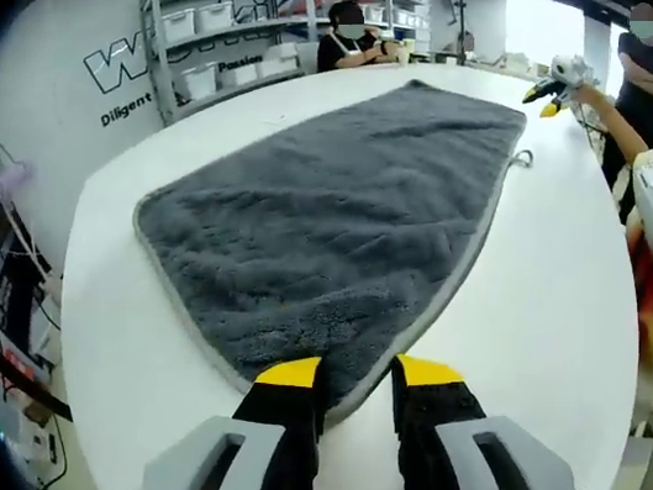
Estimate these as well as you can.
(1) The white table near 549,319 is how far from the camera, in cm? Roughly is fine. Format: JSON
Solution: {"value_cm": 11}
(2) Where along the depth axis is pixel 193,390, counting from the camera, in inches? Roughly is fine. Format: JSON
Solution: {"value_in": 5}
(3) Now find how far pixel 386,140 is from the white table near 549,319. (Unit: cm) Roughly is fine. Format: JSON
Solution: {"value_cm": 27}
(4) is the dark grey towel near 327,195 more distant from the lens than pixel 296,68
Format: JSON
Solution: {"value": false}
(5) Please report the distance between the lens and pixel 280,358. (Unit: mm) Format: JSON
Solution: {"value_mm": 125}
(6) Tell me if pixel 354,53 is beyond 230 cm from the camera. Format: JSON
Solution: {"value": false}
